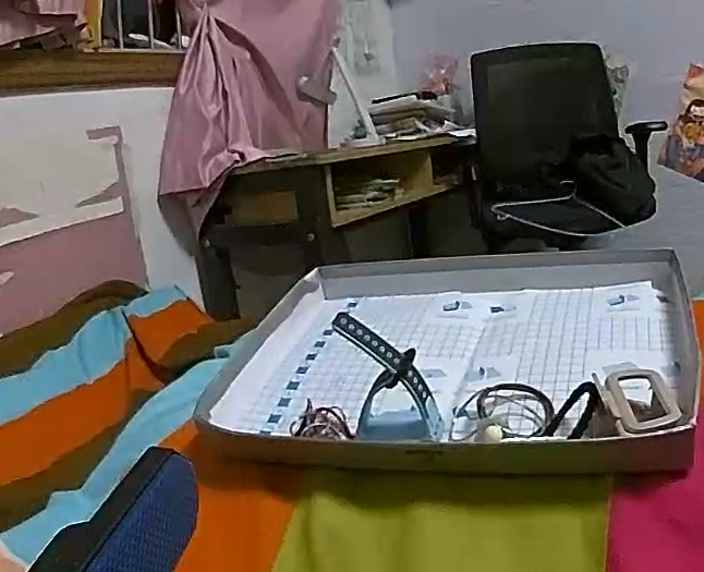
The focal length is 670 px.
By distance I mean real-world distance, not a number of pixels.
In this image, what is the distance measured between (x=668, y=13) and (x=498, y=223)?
3.241ft

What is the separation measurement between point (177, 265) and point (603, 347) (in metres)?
1.191

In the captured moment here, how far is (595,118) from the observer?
1948 millimetres

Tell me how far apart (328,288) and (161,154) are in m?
0.944

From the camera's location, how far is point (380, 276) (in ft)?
2.114

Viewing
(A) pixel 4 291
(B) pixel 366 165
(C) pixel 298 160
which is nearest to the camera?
(A) pixel 4 291

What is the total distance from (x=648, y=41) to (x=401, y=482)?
2015mm

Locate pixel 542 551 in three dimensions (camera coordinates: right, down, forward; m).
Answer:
(0.103, 0.153, 0.348)

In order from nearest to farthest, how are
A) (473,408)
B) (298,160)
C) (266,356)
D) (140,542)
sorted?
(140,542), (473,408), (266,356), (298,160)

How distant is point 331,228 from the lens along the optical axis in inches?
54.28

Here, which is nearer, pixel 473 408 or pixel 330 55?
pixel 473 408

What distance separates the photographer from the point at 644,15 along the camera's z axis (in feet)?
6.328

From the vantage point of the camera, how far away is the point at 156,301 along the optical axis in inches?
48.90

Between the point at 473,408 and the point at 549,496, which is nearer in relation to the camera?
the point at 549,496

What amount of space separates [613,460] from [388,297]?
0.317 m

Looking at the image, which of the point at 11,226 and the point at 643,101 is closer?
the point at 11,226

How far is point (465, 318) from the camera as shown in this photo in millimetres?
565

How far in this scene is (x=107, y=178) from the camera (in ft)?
4.355

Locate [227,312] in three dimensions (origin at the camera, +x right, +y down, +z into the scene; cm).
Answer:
(-29.6, 6.2, 156.3)

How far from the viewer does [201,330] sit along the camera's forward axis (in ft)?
3.599

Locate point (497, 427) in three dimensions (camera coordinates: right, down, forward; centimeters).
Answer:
(8.7, 8.7, 39.3)

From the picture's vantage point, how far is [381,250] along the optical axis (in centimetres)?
235.4

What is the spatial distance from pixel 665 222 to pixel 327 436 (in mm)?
1949
